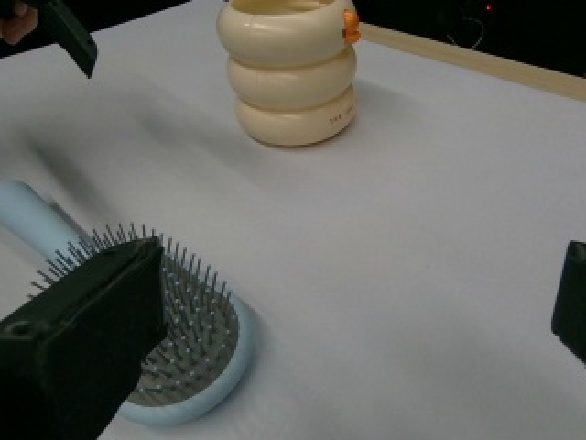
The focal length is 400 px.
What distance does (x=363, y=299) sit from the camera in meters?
0.213

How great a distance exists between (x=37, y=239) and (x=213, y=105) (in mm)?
202

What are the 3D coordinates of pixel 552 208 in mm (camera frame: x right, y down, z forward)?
(166, -8, 244)

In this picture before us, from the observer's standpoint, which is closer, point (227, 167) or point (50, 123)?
point (227, 167)

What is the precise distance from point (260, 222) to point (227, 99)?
18.4 centimetres

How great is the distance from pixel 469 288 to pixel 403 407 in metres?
0.076

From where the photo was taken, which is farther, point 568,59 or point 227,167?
point 568,59

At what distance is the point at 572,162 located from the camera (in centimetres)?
27.4

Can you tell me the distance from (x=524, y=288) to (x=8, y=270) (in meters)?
0.310

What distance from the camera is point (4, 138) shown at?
15.31 inches

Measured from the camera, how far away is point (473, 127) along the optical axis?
0.319m

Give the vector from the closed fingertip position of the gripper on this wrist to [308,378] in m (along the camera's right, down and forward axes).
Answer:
(-0.008, 0.068, 0.075)

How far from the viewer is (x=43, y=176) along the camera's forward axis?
33.5cm

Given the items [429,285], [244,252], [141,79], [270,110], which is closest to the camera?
[429,285]

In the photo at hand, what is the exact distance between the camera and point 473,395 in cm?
17.0

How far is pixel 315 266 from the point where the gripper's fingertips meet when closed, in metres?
0.124

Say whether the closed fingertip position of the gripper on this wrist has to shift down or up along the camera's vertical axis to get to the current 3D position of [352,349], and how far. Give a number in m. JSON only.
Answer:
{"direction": "down", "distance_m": 0.057}

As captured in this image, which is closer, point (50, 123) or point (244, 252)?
point (244, 252)

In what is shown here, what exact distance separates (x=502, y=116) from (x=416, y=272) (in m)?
0.191

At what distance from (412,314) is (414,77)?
0.900 feet

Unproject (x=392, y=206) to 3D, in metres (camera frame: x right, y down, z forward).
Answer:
(0.067, -0.009, 0.262)

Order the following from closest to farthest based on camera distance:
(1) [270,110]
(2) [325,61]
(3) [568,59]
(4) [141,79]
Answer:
(2) [325,61], (1) [270,110], (4) [141,79], (3) [568,59]

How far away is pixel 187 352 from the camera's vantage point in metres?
0.180

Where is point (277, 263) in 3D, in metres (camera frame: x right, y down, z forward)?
(-0.009, 0.026, 0.239)

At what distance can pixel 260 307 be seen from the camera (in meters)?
0.219

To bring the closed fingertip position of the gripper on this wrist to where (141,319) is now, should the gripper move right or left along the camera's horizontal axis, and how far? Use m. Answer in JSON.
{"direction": "left", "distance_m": 0.043}

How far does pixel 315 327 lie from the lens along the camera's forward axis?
0.205 metres
